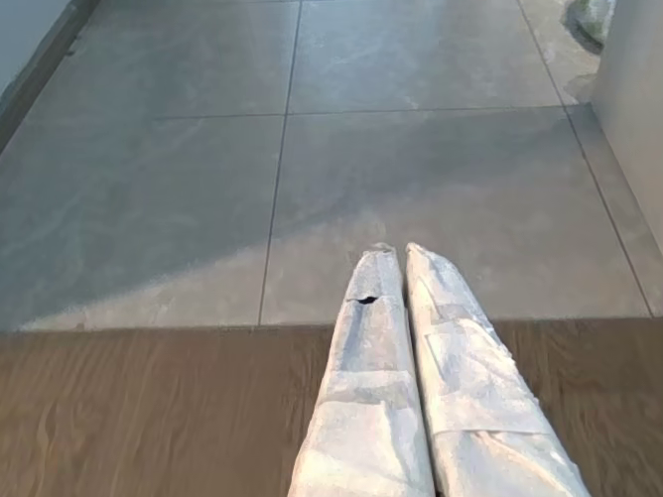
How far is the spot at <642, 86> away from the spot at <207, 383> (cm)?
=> 89.0 cm
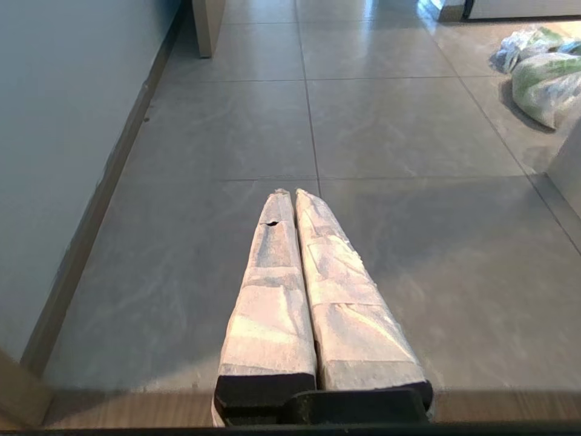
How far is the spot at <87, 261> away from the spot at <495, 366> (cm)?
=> 91.0 cm
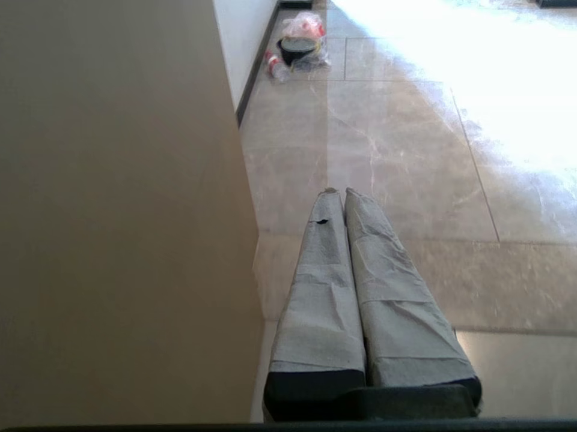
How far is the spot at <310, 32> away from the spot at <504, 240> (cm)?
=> 121.7 cm
